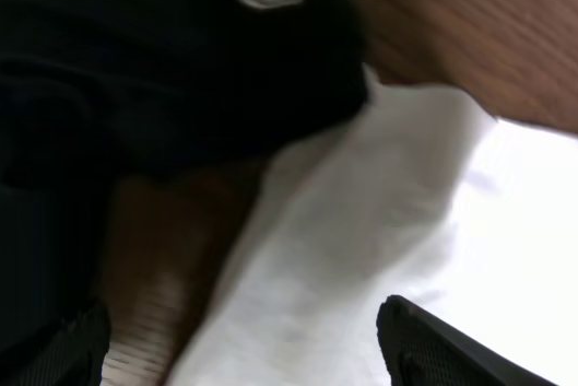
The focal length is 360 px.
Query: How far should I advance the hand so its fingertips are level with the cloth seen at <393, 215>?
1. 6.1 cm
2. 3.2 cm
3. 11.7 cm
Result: 2.
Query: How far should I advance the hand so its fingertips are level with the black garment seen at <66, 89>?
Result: 1.6 cm
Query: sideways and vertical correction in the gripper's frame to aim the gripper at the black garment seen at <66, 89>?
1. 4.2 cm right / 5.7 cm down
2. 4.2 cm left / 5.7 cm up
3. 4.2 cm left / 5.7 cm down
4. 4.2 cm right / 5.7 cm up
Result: 2.
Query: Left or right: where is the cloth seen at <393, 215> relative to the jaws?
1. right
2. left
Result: 1.
